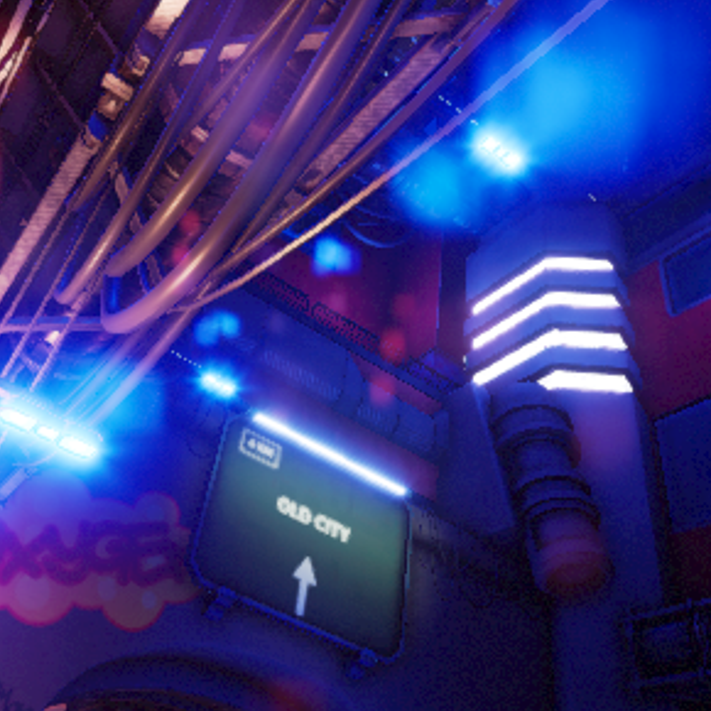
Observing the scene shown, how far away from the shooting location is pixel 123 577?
21.3 meters

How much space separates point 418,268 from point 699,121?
29.4 metres

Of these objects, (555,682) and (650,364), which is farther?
(650,364)

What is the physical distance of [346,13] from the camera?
4.72 m

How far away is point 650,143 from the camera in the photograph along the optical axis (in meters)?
66.2

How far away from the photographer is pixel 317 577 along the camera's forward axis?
2460 centimetres

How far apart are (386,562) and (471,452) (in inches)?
308

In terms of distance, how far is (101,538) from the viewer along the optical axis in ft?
70.0

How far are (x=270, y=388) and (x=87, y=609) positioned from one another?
38.9 feet

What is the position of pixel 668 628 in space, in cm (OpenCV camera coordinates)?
(1046, 919, 2909)

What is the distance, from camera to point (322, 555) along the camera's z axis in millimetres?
25055

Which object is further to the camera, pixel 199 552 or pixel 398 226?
pixel 398 226

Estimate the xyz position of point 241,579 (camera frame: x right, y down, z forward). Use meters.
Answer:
(-3.41, 6.35, 22.87)

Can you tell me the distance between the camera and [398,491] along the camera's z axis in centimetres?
2771

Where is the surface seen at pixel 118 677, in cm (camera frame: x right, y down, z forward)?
(-691, 915, 2266)

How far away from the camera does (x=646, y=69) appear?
65.6 metres

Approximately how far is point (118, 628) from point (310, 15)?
19.0 meters

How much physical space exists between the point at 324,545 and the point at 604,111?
203ft

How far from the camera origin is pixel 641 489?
33780 millimetres

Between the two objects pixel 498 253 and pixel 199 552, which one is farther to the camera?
pixel 498 253

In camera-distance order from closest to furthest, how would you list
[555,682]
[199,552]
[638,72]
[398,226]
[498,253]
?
[199,552]
[555,682]
[498,253]
[398,226]
[638,72]

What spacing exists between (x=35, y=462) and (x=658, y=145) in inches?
2596

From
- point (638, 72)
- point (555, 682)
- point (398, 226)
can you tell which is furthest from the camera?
point (638, 72)
